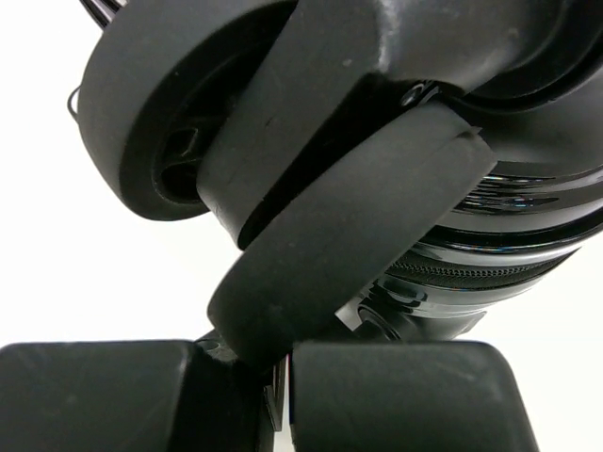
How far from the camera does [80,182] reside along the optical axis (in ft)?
1.053

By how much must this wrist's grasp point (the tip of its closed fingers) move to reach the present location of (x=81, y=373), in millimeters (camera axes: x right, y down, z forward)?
(-14, -7, -117)

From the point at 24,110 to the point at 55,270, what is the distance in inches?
8.55

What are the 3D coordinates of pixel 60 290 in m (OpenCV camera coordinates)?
(-0.166, 0.043, 0.262)

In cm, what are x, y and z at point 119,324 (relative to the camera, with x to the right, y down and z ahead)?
(-11.6, 6.2, 24.3)

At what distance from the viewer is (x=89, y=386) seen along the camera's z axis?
0.032 meters

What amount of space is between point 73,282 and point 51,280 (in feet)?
0.057

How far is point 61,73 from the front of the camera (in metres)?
0.419

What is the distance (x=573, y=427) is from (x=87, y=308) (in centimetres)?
30.8

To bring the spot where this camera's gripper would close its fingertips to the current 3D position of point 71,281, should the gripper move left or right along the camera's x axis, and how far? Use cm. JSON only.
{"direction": "left", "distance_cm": 15.6}

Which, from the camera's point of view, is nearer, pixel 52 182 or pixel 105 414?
pixel 105 414

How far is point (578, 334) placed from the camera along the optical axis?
0.753 feet

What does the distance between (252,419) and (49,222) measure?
0.308m

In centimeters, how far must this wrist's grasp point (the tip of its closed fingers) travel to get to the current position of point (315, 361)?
11.7

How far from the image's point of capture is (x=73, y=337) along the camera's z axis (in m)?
0.242

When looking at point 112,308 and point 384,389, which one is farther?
point 112,308

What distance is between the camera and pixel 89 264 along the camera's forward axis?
0.272 m

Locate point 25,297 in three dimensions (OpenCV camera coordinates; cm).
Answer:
(-19.0, 4.8, 26.2)

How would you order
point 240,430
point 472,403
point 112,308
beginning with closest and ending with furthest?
point 472,403, point 240,430, point 112,308

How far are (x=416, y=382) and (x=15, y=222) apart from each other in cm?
36.1

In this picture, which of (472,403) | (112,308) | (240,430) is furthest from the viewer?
(112,308)

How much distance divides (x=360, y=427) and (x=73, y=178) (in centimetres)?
36.0

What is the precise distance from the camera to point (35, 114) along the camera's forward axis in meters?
0.380

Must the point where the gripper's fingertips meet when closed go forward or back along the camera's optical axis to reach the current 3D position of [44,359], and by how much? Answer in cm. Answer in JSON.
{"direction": "back", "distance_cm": 11.6}

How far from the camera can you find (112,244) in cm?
28.0

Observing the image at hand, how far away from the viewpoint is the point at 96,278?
0.265 meters

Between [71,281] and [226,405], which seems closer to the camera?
[226,405]
